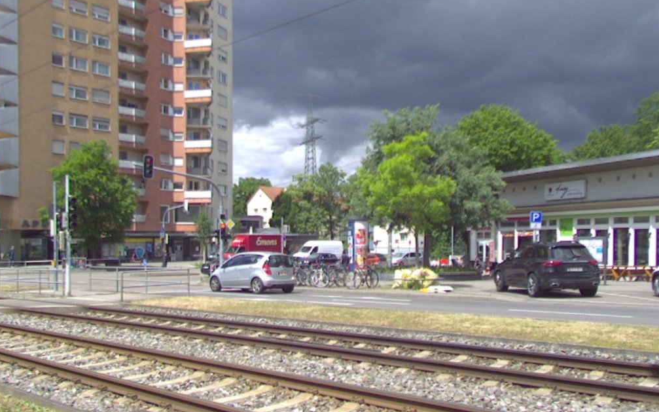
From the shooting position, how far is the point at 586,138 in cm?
7406

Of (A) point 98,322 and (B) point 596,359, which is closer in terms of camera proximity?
(B) point 596,359

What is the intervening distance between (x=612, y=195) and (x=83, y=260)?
160 feet

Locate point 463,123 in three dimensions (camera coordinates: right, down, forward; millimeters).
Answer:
(11877, -7065, 59618)

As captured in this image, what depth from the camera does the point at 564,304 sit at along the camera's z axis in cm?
1909

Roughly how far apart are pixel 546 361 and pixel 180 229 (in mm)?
67447

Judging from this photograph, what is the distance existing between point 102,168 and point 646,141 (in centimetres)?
5631

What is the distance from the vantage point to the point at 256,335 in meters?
12.9

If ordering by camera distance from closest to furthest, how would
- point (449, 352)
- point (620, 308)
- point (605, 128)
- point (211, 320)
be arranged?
point (449, 352) < point (211, 320) < point (620, 308) < point (605, 128)

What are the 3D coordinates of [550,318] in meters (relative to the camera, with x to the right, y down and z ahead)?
(4.79, 2.40, 14.47)

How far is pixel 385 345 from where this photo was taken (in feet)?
36.2

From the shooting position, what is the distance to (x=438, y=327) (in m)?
11.9

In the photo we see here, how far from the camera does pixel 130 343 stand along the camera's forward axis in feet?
36.2

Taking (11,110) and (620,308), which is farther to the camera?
(11,110)

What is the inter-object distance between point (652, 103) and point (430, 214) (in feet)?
194

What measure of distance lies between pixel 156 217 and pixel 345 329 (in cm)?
6163

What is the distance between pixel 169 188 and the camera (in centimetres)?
7322

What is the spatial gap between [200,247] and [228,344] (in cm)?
6416

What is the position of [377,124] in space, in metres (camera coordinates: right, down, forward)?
(2.66, -4.41, 37.11)

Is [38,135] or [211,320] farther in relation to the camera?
[38,135]

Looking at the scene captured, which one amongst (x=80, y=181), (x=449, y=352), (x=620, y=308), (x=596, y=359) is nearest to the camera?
(x=596, y=359)

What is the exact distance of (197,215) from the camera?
3076 inches

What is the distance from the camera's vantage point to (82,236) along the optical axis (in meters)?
55.7
